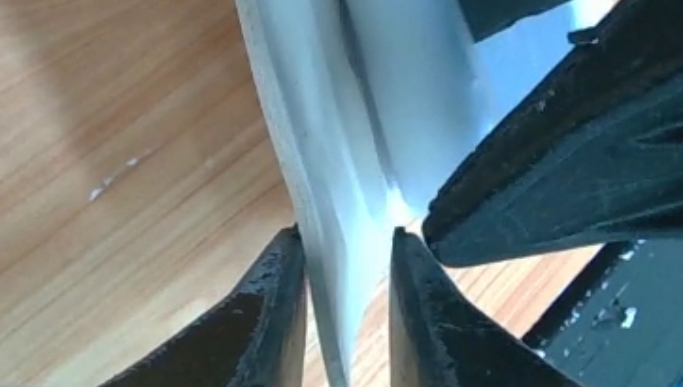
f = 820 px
Measured from the camera, the closer of point x=149, y=123 and point x=482, y=302 is point x=149, y=123.
In camera coordinates, point x=234, y=299 has a depth of 10.8 centimetres.
Measured point to point, point x=482, y=302 and point x=172, y=144 are 10.5 centimetres apart.
Measured point to point, point x=234, y=299 and point x=489, y=150 are 4.0 centimetres apart.
Ranking point x=489, y=150 and point x=334, y=68 by depth, the farther comes out as point x=334, y=68.
In camera coordinates, point x=455, y=42 has a depth of 14.1 centimetres.
Along the camera's viewing axis, point x=172, y=144 is 17.7 centimetres out.
As the crow flies, point x=455, y=42 to point x=149, y=123 is 7.0 centimetres.
